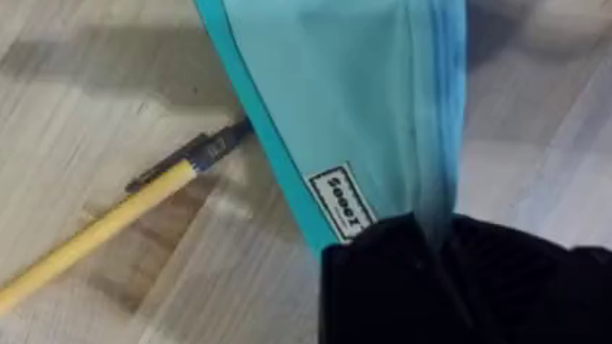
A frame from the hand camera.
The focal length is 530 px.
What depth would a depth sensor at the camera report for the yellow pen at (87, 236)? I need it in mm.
234 millimetres
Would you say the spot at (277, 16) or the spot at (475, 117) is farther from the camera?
the spot at (475, 117)
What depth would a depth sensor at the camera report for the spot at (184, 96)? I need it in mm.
244 millimetres
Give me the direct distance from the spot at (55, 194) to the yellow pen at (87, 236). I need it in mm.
24 millimetres
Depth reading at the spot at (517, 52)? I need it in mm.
272 millimetres
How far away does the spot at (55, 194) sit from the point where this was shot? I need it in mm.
237 millimetres
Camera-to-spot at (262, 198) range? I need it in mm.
254 millimetres
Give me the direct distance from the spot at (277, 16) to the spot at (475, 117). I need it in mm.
119 millimetres
